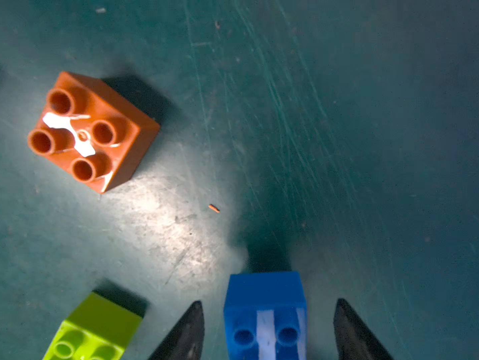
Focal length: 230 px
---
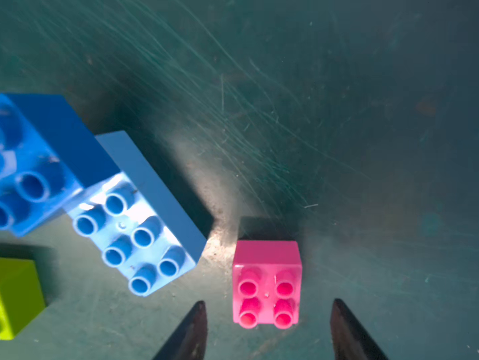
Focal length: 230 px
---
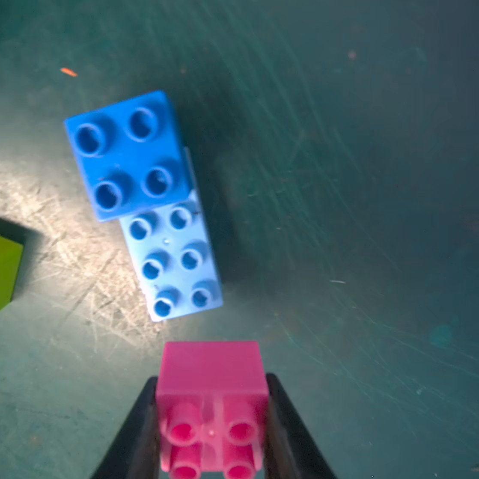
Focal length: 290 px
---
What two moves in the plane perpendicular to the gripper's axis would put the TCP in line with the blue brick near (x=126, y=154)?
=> left by 2.9 centimeters, up by 7.1 centimeters
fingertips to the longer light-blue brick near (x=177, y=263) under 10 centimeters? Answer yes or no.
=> yes
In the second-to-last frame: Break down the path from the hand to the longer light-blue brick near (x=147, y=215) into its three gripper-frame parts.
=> left by 5.4 centimeters, up by 3.8 centimeters, forward by 2.0 centimeters
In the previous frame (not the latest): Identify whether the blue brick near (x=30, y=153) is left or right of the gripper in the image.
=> left
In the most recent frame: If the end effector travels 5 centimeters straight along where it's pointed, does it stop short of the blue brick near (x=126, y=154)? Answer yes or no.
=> no
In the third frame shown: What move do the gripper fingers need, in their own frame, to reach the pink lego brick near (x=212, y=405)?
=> left by 0.2 centimeters, up by 1.8 centimeters, back by 1.2 centimeters
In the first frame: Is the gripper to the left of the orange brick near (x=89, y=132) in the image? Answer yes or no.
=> no
